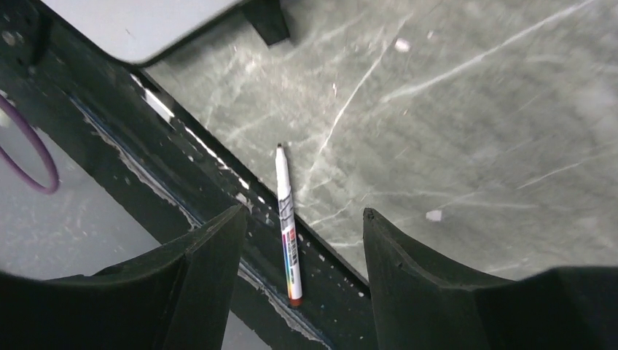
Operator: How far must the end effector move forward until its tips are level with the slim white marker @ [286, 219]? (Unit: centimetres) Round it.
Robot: Around 4 cm
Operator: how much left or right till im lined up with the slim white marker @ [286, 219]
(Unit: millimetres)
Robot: 15 mm to the left
